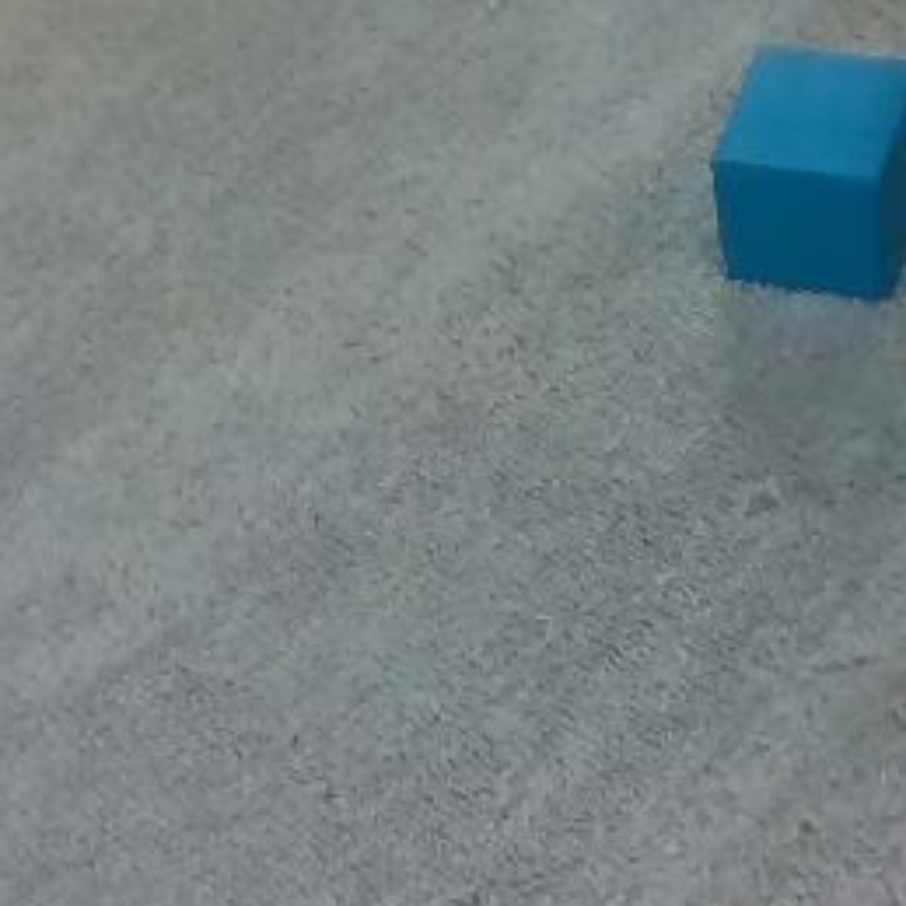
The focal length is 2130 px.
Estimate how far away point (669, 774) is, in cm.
42.5
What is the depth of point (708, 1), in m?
0.570
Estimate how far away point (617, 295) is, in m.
0.509
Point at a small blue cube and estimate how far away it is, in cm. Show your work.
Location: (816, 169)
Edges: (807, 289), (831, 52)
Apparent size = √((831 − 807)² + (289 − 52)²) = 238 px
True size ≈ 5.4 cm
Distance = focal length × true size / apparent size = 2130 × 5.4 / 238 = 48.3 cm
